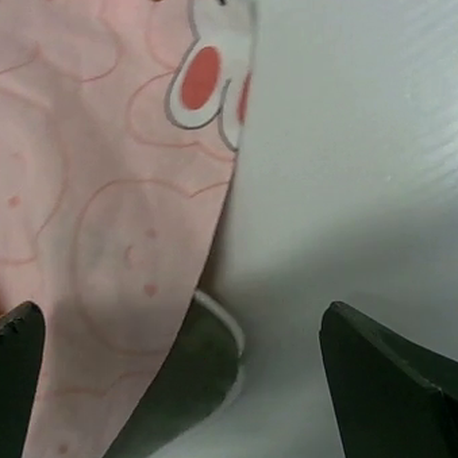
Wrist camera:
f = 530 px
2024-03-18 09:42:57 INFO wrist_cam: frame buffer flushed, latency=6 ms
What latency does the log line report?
6 ms

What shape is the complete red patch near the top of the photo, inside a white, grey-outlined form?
oval

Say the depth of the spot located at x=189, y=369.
7.7 inches

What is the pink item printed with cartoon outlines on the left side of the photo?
a piece of fabric

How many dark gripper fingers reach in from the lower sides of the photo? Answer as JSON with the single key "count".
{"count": 2}

